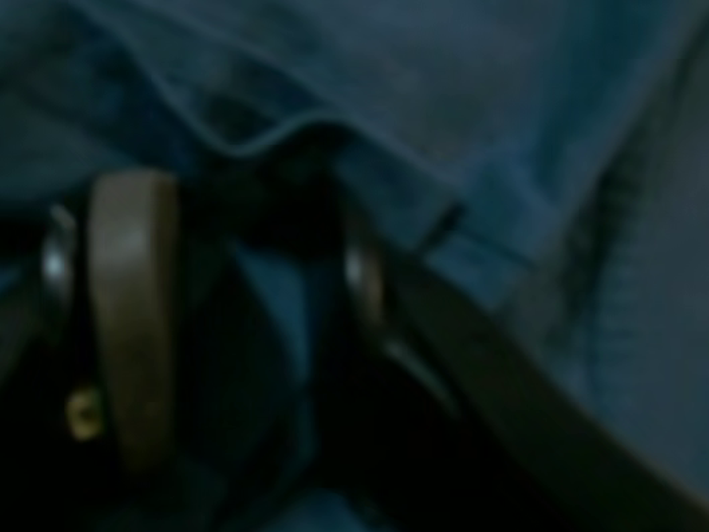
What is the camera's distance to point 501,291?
0.349 feet

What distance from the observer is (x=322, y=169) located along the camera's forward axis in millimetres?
102

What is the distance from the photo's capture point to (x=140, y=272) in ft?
0.270

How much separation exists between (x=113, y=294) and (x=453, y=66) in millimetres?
60

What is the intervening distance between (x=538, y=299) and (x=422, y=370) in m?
0.040

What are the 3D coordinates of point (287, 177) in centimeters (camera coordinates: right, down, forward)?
(-0.9, -1.2, 10.0)

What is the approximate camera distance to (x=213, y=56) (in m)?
0.096

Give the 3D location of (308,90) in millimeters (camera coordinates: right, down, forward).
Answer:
(-7, -24, 100)

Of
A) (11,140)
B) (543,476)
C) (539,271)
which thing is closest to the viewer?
(543,476)

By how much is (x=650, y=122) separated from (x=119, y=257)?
85 millimetres

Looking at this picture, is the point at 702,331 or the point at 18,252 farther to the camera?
the point at 702,331

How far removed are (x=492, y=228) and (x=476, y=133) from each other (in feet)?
0.047

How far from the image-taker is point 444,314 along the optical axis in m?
0.086

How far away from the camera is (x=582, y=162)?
0.371 feet

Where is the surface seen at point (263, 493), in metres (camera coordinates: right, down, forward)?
(-0.013, 0.032, 0.103)

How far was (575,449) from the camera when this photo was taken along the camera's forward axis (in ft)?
0.222

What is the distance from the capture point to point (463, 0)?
0.367 ft

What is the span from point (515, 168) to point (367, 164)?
2.3 cm

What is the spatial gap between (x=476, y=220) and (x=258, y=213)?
0.032 m

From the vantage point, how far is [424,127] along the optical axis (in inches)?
4.24

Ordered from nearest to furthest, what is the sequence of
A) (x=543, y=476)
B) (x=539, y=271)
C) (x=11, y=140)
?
(x=543, y=476) < (x=11, y=140) < (x=539, y=271)

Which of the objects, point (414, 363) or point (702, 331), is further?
point (702, 331)
